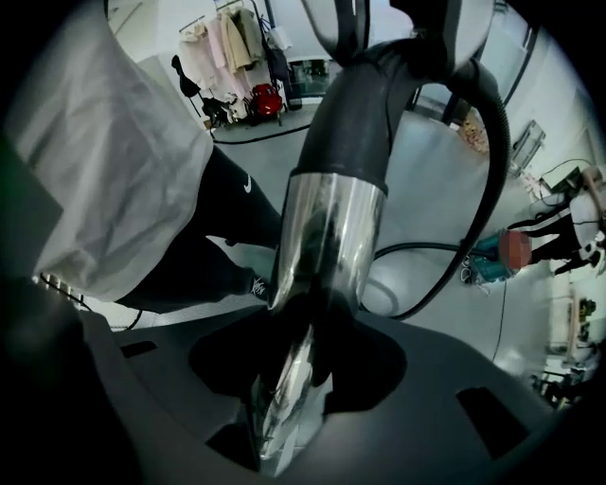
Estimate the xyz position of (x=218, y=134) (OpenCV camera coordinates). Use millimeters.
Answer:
(-1172, -1495, 1672)

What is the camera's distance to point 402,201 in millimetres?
941

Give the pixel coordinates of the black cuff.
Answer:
[365,114]

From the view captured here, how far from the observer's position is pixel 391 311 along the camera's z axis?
2.313ft

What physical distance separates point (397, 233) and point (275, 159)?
121.7 centimetres

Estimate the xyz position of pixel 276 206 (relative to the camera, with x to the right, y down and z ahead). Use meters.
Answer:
(-0.163, -0.236, 1.065)

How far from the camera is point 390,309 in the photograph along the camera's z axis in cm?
71.0

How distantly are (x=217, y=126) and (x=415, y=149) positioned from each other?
2.47m

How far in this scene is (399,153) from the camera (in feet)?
3.69

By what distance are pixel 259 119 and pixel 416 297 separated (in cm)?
245.1

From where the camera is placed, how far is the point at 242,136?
152.6 cm

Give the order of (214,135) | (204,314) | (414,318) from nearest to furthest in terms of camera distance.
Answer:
1. (414,318)
2. (204,314)
3. (214,135)

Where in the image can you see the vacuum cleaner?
(516, 248)

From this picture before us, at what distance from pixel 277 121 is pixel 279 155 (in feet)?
2.50

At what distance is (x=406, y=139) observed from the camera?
3.927ft

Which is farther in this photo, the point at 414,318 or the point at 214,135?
the point at 214,135

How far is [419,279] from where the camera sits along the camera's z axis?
73.5cm

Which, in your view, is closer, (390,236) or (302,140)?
(390,236)

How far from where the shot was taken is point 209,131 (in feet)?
5.18

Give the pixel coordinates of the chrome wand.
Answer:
(327, 237)
